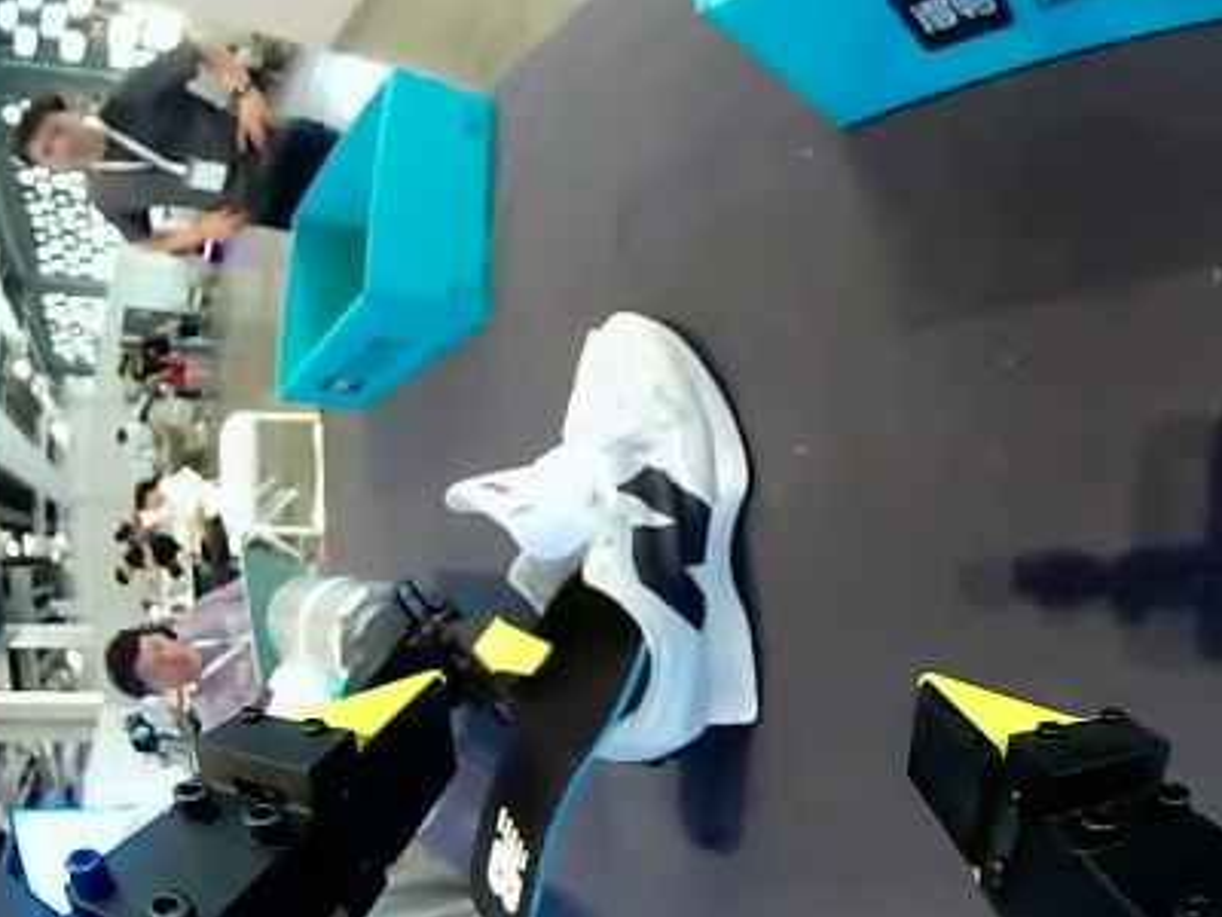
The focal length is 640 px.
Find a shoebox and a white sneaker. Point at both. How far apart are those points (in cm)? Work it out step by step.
Shoebox: pixel (392, 218), depth ≈ 55.4 cm
White sneaker: pixel (630, 502), depth ≈ 36.7 cm
Gap across the image ≈ 36.2 cm
Depth gap = 55.4 - 36.7 = 18.7 cm
Straight-line distance = √(gap across the image² + depth gap²) = √(36.2² + 18.7²) = 40.7 cm
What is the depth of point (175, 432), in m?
6.027
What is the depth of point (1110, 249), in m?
0.261
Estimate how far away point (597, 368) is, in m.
0.420
